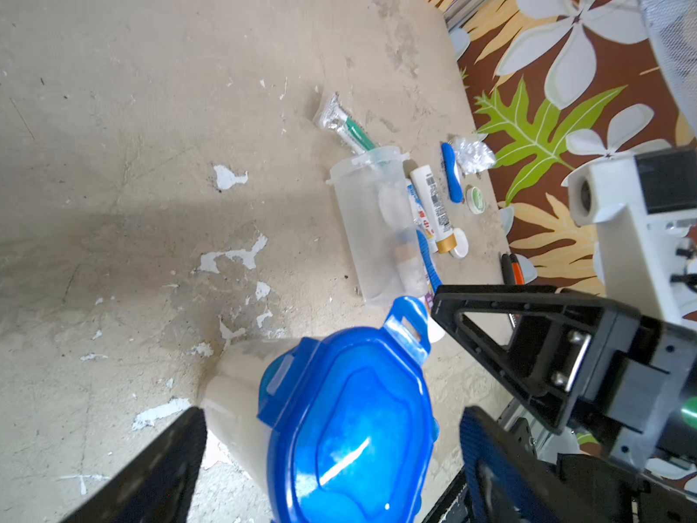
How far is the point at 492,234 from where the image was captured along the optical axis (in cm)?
57.6

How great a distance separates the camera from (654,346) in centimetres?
13.2

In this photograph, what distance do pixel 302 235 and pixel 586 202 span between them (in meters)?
0.221

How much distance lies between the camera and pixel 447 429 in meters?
0.386

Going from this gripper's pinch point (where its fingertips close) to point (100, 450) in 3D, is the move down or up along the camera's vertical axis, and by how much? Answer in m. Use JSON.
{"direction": "down", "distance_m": 0.058}

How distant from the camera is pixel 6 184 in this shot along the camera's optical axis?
0.545 ft

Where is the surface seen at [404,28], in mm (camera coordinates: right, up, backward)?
(95, 377, -505)

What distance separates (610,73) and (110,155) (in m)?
0.728

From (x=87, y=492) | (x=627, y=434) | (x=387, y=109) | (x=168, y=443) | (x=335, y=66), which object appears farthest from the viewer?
(x=387, y=109)

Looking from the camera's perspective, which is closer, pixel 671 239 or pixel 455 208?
pixel 671 239

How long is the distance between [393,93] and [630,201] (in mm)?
366

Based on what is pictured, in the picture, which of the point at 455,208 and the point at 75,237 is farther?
the point at 455,208

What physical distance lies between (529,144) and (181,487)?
73.9cm

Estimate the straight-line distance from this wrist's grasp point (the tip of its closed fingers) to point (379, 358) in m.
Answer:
0.042

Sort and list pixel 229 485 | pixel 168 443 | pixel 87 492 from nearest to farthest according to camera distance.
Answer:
pixel 168 443, pixel 87 492, pixel 229 485

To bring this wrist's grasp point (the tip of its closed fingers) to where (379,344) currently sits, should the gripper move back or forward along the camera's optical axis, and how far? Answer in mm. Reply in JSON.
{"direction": "forward", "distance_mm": 39}

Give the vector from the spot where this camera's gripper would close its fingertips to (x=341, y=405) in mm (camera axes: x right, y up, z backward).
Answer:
(0, -5, -23)

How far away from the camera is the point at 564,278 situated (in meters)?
0.614

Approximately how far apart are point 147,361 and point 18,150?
14.7 centimetres

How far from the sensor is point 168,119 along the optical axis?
0.759 ft

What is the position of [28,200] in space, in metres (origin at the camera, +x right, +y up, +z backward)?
(-0.196, 0.035, -0.171)

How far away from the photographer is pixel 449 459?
0.379 m

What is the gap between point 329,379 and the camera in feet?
0.386

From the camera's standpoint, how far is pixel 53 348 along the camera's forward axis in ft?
0.550

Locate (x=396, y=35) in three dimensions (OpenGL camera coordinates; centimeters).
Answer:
(7.9, 34.9, -48.4)
